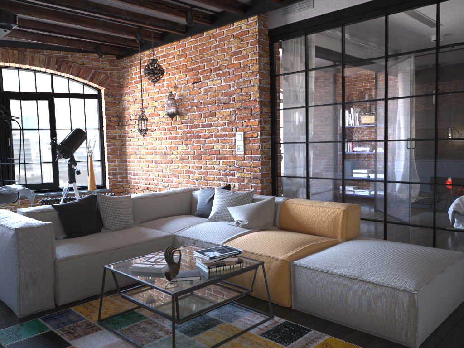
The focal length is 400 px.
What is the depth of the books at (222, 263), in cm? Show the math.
Endpoints: (196, 263), (243, 261)
Actual size: about 30.4 cm
Size in pixels = sqrt((243 - 196)^2 + (263 - 261)^2) = 47 px
Distance from the camera = focal length * actual size / size in pixels = 400 * 30.4 / 47 = 258.7 cm
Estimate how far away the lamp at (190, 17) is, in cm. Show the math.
Endpoints: (187, 9), (190, 26)
Actual size: about 18.3 cm
Size in pixels = sqrt((190 - 187)^2 + (26 - 9)^2) = 17 px
Distance from the camera = focal length * actual size / size in pixels = 400 * 18.3 / 17 = 430.6 cm
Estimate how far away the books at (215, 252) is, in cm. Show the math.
Endpoints: (195, 257), (239, 249)
Actual size: about 29.0 cm
Size in pixels = sqrt((239 - 195)^2 + (257 - 249)^2) = 45 px
Distance from the camera = focal length * actual size / size in pixels = 400 * 29.0 / 45 = 257.8 cm
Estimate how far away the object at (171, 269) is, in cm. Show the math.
Endpoints: (171, 246), (172, 287)
Actual size: about 23.5 cm
Size in pixels = sqrt((172 - 171)^2 + (287 - 246)^2) = 41 px
Distance from the camera = focal length * actual size / size in pixels = 400 * 23.5 / 41 = 229.3 cm
